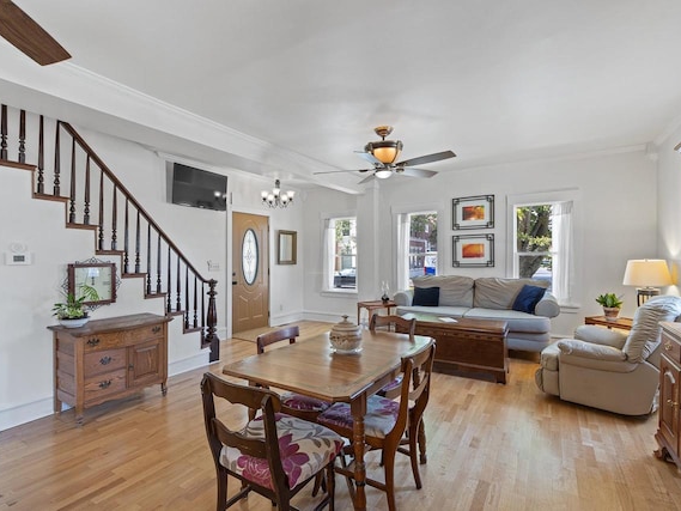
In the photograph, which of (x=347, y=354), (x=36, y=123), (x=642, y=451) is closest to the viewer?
(x=347, y=354)

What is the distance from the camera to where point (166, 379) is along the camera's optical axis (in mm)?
3757

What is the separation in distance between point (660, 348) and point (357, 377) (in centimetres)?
250

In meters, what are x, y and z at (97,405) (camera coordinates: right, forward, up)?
(-2.20, 3.28, -1.35)

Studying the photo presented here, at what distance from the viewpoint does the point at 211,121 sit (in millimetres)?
3737

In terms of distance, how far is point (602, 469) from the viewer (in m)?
2.41

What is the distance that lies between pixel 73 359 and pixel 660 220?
6.52 metres

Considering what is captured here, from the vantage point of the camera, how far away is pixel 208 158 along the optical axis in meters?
4.23

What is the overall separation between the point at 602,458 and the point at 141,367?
3.72 m

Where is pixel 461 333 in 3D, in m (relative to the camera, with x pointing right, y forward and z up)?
(1.35, 4.20, -0.87)

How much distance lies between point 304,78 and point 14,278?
2.88 meters

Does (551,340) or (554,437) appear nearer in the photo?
(554,437)

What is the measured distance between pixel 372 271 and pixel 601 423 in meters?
4.11

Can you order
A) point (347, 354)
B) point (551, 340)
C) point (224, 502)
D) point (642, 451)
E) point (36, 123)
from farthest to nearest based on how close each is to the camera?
point (551, 340)
point (36, 123)
point (642, 451)
point (347, 354)
point (224, 502)

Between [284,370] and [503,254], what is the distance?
4.83 meters

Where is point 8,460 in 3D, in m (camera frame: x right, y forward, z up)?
(-2.25, 2.43, -1.39)

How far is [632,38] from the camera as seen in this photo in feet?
8.07

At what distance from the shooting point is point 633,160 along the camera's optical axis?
16.3 feet

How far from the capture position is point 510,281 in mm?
5504

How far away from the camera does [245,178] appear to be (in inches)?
250

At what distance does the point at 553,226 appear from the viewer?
549cm

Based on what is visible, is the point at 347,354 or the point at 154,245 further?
the point at 154,245

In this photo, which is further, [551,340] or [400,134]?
[551,340]
